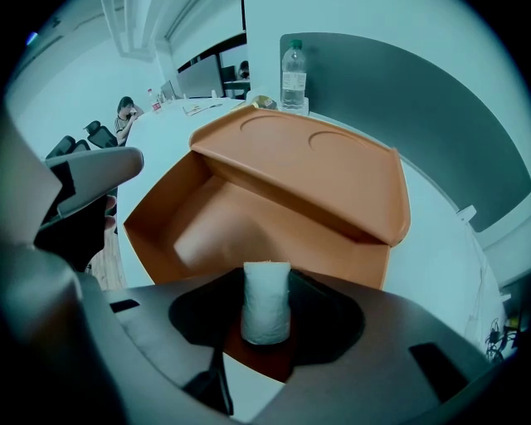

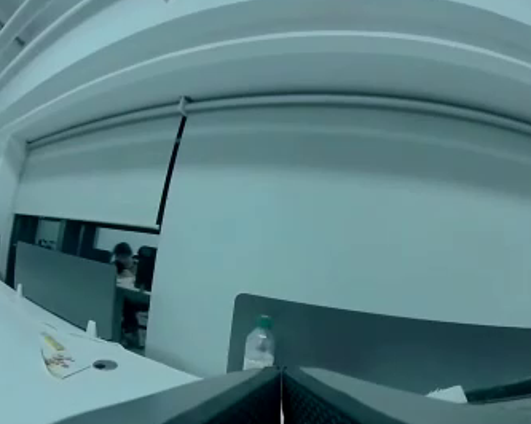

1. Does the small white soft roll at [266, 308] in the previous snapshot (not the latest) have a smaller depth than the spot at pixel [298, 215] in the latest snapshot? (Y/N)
Y
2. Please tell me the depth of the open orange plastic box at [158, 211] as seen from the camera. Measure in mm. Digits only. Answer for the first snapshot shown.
144
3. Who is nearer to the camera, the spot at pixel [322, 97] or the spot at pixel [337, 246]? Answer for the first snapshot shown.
spot at pixel [337, 246]
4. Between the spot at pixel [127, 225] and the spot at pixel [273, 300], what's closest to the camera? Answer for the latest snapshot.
spot at pixel [273, 300]
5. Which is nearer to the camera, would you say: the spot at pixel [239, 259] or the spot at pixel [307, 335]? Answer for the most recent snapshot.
spot at pixel [307, 335]
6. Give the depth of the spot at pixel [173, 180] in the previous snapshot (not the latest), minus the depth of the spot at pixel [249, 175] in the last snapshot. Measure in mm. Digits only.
-817
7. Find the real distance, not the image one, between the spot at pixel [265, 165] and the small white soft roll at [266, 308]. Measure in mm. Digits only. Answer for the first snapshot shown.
128
